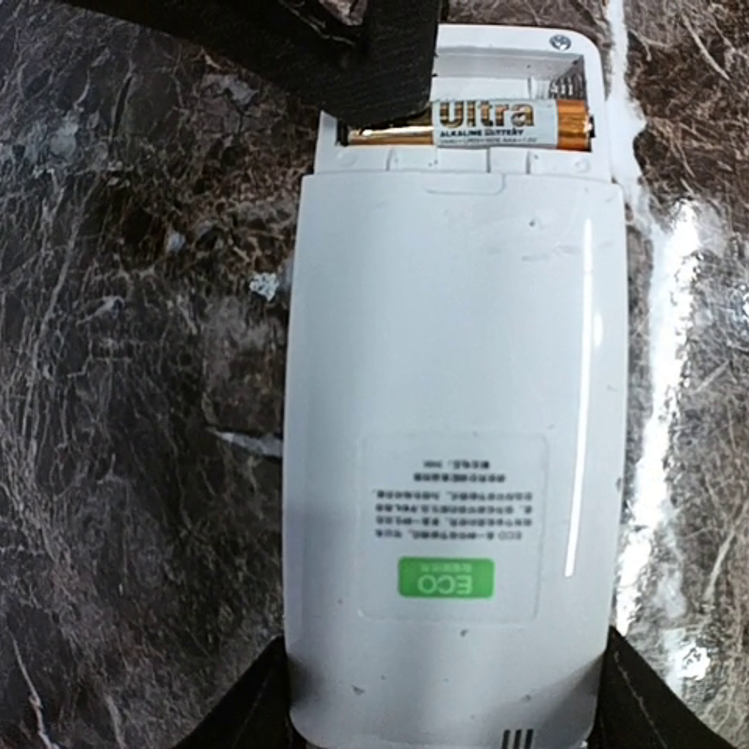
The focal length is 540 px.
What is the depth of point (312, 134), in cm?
10.1
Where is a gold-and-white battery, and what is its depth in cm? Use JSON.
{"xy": [531, 124], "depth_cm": 8.3}
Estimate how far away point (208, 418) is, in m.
0.10
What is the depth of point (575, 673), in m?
0.08
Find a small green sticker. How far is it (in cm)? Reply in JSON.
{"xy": [423, 578], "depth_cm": 7.9}
